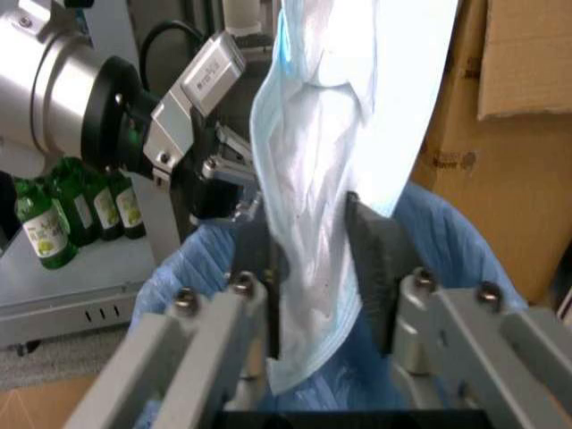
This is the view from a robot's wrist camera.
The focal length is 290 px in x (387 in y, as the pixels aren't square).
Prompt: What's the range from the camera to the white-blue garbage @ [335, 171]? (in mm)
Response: 134

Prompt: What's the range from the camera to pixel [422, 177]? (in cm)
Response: 55.4

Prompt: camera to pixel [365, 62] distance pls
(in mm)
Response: 130

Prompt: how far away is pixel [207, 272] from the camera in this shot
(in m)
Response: 0.238

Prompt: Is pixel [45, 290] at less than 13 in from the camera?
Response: no

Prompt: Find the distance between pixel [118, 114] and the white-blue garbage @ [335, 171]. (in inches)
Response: 6.3

